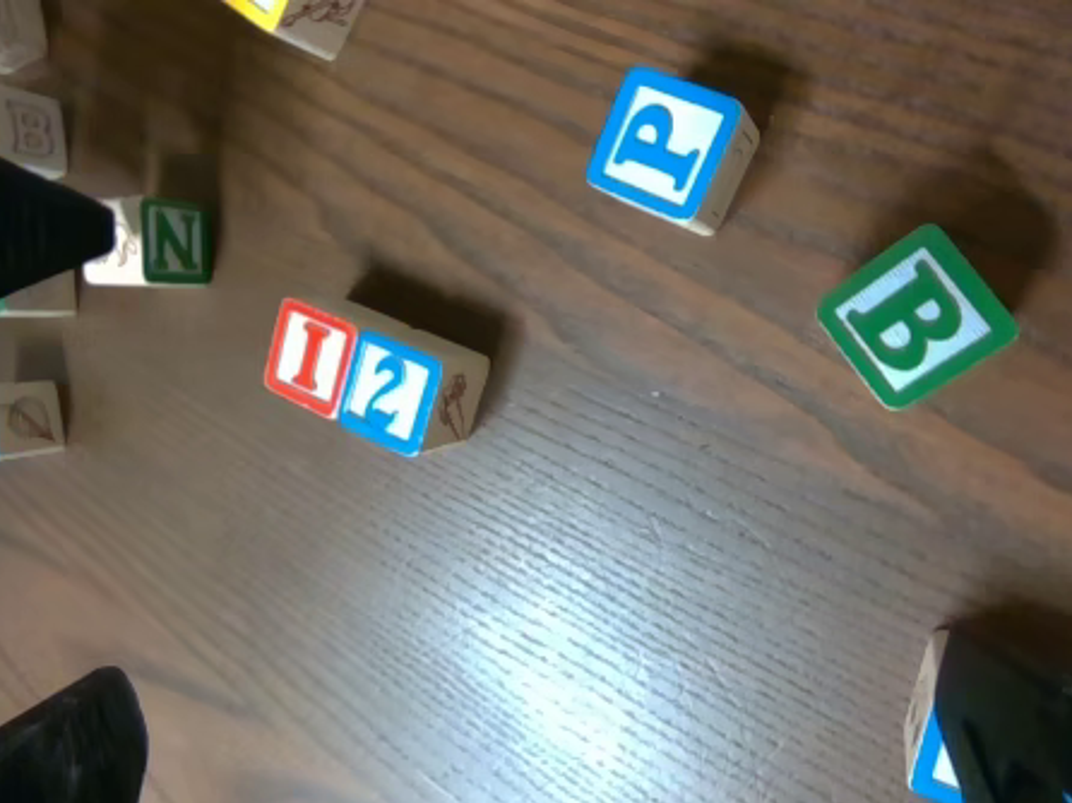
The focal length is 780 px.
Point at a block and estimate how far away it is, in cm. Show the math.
Pixel: (676, 147)
Endpoints: (609, 120), (742, 177)
Size in pixels = √((742 - 609)² + (177 - 120)²) = 145 px
Real size ≈ 3.6 cm
Distance = focal length × real size / size in pixels = 780 × 3.6 / 145 = 19.4 cm
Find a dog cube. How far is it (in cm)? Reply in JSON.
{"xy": [3, 417], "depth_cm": 31.1}
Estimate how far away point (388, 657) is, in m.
0.274
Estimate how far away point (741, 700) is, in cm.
22.2
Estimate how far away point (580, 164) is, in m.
0.224
